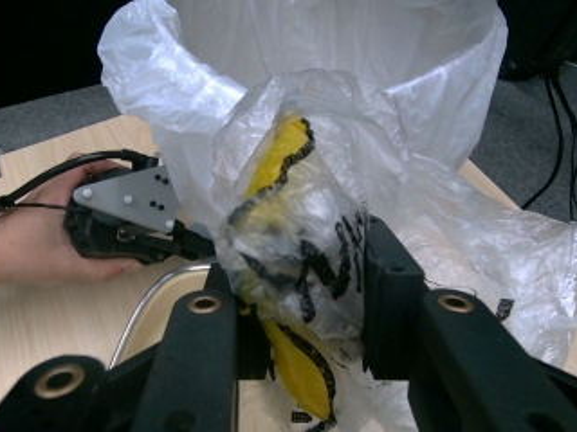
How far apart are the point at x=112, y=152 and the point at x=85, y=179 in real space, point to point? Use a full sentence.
Taking depth into account, the point at x=112, y=152 and the point at x=85, y=179 are 4 cm apart.
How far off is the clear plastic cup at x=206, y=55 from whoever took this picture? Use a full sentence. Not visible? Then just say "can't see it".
can't see it
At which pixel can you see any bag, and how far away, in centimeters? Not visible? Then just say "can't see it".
x=296, y=206, 8 cm
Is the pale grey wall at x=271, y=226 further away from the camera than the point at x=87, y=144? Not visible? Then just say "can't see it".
can't see it
